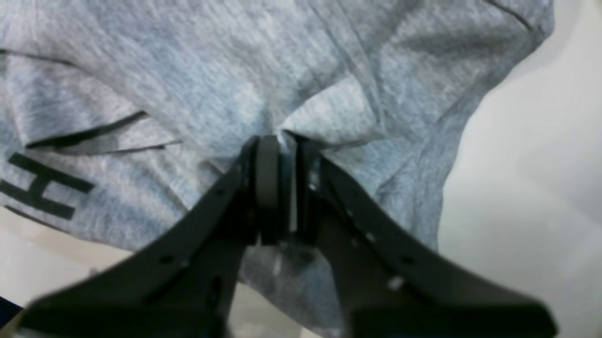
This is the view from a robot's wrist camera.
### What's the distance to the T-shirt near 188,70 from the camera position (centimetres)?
approximately 11.4 cm

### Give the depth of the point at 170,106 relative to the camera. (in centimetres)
approximately 11.3 cm

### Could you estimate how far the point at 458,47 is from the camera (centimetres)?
approximately 12.1 cm

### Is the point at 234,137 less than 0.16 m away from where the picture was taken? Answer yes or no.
yes

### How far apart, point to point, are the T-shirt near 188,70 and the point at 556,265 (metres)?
approximately 0.251 m

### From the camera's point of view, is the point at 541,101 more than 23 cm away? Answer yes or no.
no

